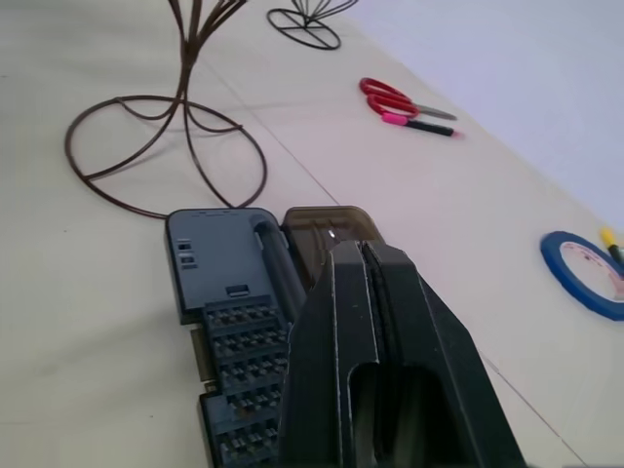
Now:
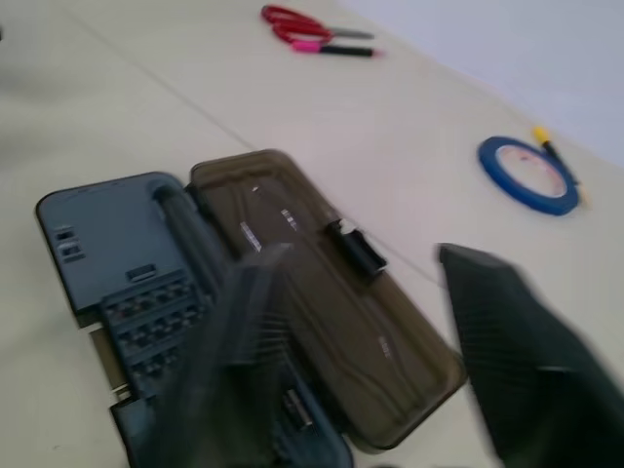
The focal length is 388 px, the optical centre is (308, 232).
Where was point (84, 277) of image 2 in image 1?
[194, 284]
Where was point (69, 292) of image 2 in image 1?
[182, 294]
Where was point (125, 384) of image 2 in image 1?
[212, 379]
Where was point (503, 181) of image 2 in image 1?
[563, 276]
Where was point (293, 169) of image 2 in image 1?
[370, 227]
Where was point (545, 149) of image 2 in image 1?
[610, 252]
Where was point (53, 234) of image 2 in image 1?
[175, 243]
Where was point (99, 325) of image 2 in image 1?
[198, 326]
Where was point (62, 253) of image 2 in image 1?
[181, 260]
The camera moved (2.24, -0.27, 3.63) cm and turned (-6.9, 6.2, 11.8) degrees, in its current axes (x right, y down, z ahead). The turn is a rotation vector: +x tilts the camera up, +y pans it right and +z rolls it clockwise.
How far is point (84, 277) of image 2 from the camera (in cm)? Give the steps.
In image 1: (194, 284)
Lens distortion: small
Without the rotation = (194, 284) rotated by (6.9, -6.2, -11.8) degrees = (158, 265)
Parallax in x = 158 - 84 = 74 px
Pixels from centre = 158 - 308 = -150 px
Depth = (focal length * move right - pixels from centre * move ahead) / parallax = (388 * 2.24 - (-150) * 3.63) / 74 = (869.12 - (-544.5)) / 74 = 1413.62 / 74 = 19.1 cm
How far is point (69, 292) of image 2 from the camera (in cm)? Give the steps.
In image 1: (182, 294)
Lens distortion: small
Without the rotation = (182, 294) rotated by (6.9, -6.2, -11.8) degrees = (148, 278)
Parallax in x = 148 - 69 = 79 px
Pixels from centre = 148 - 308 = -160 px
Depth = (focal length * move right - pixels from centre * move ahead) / parallax = (388 * 2.24 - (-160) * 3.63) / 79 = (869.12 - (-580.8)) / 79 = 1449.92 / 79 = 18.4 cm
